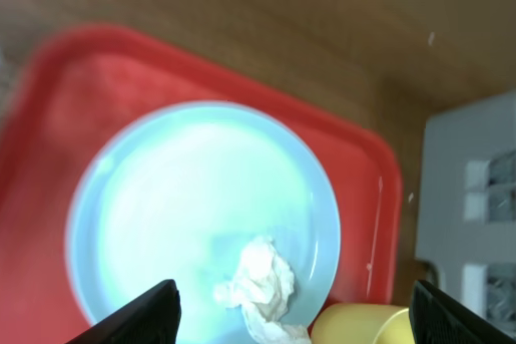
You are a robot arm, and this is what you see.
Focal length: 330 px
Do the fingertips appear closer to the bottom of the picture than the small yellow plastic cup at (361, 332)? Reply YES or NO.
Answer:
NO
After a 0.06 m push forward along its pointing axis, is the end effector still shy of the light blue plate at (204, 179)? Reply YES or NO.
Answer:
YES
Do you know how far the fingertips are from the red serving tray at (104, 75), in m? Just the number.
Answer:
0.214
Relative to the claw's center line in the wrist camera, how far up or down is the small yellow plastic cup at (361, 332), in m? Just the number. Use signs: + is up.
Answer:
-0.103
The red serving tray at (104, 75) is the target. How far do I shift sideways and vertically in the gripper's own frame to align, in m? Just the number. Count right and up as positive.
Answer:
-0.134, 0.040
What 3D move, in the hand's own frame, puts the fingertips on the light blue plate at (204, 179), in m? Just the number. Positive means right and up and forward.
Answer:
-0.069, -0.032, 0.146
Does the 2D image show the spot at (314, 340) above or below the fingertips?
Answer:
below
